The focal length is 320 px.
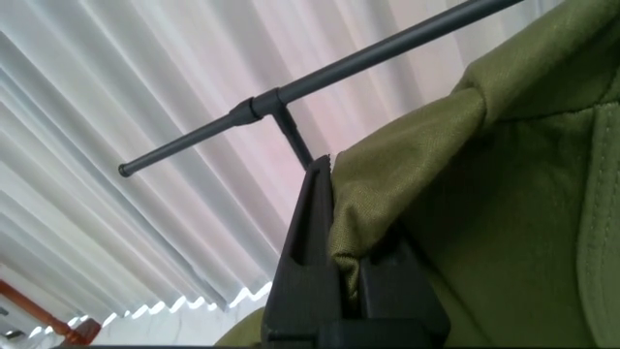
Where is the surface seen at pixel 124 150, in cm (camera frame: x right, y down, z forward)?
(-80.0, -11.1, 135.1)

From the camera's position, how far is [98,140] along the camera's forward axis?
4.372 ft

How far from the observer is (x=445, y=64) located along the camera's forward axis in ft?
3.221

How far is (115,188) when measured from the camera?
147.9 centimetres

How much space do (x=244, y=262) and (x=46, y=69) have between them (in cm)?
120.9

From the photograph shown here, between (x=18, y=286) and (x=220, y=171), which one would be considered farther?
(x=18, y=286)

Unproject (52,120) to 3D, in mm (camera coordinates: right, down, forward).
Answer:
(-1037, -226, 1254)

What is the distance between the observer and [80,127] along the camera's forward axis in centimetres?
129.5

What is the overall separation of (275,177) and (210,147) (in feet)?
0.998

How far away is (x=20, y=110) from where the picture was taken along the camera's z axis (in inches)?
47.54

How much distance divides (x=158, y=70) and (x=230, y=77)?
266mm

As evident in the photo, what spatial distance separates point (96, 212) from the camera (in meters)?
1.618

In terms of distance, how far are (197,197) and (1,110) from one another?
0.826 m

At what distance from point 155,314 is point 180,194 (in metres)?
1.132

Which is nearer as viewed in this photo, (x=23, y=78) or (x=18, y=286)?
(x=23, y=78)

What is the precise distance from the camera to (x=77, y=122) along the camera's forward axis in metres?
1.283

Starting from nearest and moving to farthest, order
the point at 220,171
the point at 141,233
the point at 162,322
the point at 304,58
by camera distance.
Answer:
1. the point at 304,58
2. the point at 220,171
3. the point at 141,233
4. the point at 162,322

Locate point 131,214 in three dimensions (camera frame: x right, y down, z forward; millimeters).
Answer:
(-880, 191, 1545)

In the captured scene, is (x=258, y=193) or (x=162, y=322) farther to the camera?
(x=162, y=322)

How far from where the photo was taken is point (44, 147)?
1.352 metres

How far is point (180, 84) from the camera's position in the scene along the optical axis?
1127mm

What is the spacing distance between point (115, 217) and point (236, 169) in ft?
2.540

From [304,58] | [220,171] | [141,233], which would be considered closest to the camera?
[304,58]
